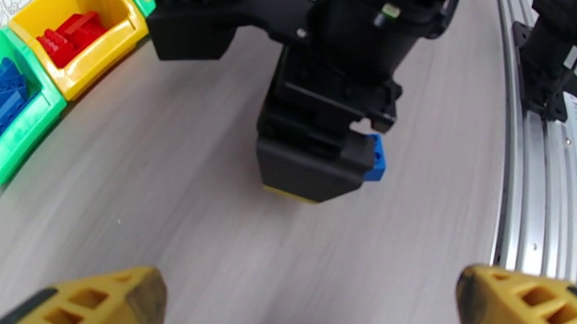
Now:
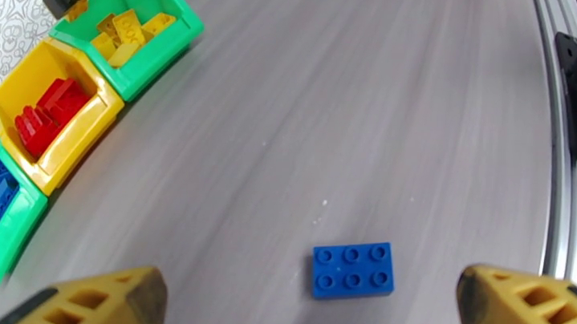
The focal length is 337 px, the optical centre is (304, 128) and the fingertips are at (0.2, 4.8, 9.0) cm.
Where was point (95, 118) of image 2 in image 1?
[121, 39]
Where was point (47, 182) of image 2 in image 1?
[70, 87]
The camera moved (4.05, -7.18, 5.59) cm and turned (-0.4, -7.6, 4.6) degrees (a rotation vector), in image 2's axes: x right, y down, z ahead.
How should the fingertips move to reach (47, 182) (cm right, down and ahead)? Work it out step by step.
In image 1: (70, 87)
Lens distortion: too large to triangulate
Depth by eye ≈ 22.4 cm
Right of the camera ≈ -22.8 cm
Down from the camera ≈ 4.8 cm
From the fingertips = (right, down, depth) - fingertips = (-22.8, 4.8, 22.4) - (0.2, 4.8, 9.0) = (-23.0, 0.0, 13.4) cm
Would closing now pinch that exact spot? no
